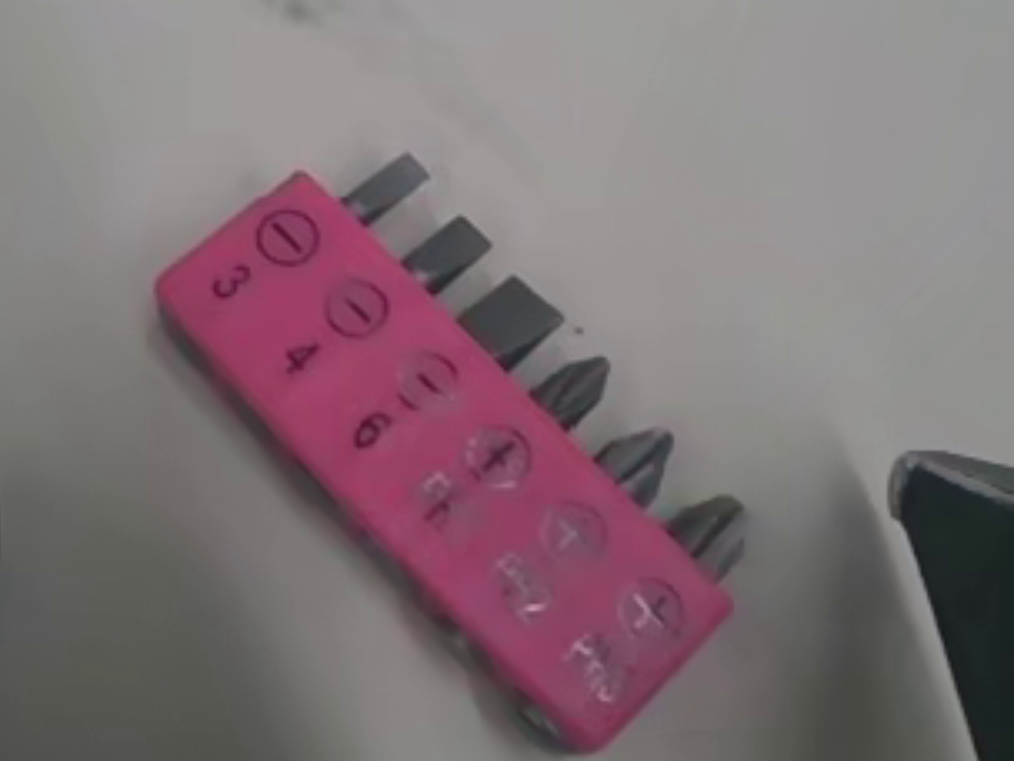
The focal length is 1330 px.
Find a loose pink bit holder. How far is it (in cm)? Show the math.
Pixel: (438, 452)
Opposite edges: (258, 200), (675, 665)
Size in the image = √((675 − 258)² + (665 − 200)²) = 625 px
Real size ≈ 4.8 cm
Depth = focal length × real size / size in the image = 1330 × 4.8 / 625 = 10.2 cm
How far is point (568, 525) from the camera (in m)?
0.101
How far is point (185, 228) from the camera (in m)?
0.116
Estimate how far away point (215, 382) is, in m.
0.110
